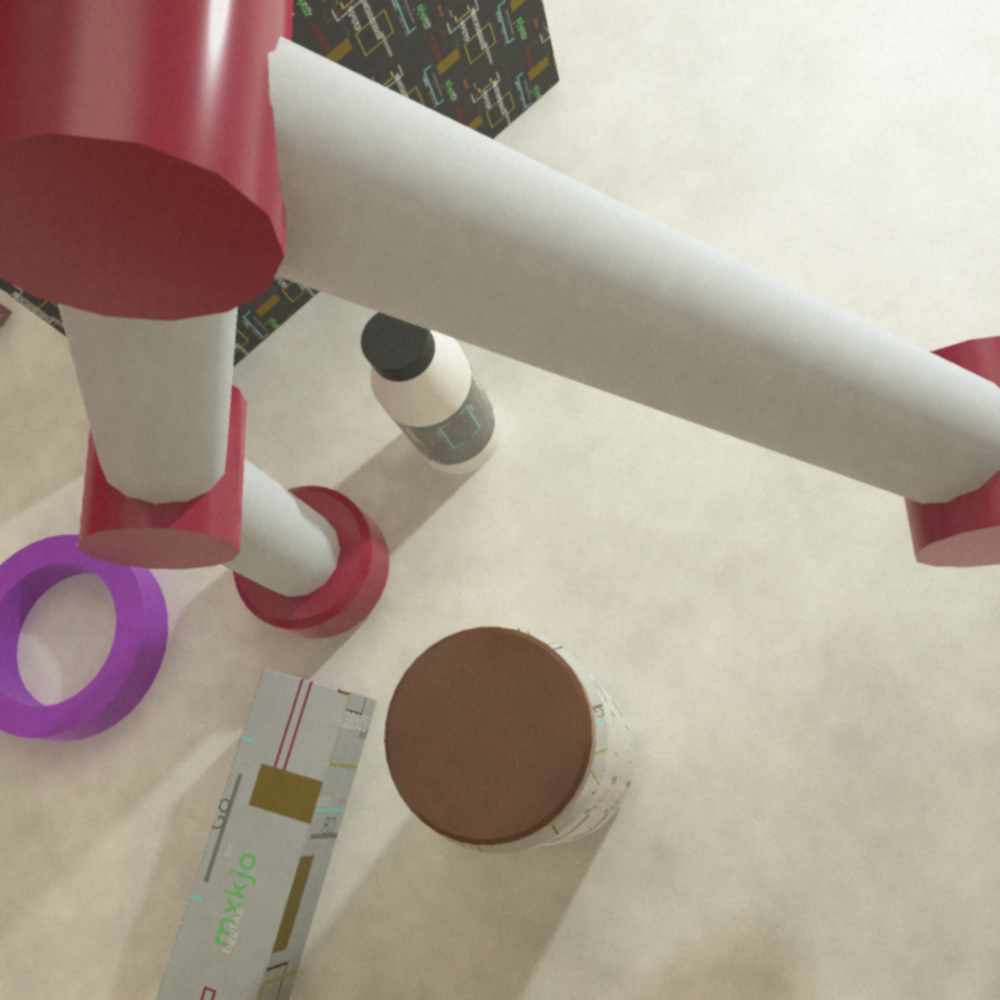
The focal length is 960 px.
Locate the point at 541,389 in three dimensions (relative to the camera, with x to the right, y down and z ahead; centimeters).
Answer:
(2.2, -5.9, 51.7)

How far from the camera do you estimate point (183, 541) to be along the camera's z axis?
0.345m

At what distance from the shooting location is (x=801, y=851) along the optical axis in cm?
42.3

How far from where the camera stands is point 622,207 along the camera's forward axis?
0.727ft

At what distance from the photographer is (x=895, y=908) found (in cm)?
40.9

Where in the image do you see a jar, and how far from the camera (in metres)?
[506, 742], 0.321 metres

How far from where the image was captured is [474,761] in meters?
0.322

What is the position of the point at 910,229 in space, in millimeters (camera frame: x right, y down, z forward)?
(213, -140, 500)

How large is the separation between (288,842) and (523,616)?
0.151 metres

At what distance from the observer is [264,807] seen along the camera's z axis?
1.440ft

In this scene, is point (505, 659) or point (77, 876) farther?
point (77, 876)

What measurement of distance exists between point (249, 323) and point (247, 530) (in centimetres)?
19.4

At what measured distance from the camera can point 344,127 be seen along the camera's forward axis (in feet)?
0.587

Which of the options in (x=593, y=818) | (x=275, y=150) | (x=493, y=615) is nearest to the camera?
(x=275, y=150)

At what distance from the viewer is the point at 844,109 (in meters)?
0.529

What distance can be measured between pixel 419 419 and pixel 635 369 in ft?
0.732

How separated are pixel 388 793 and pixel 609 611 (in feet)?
0.457
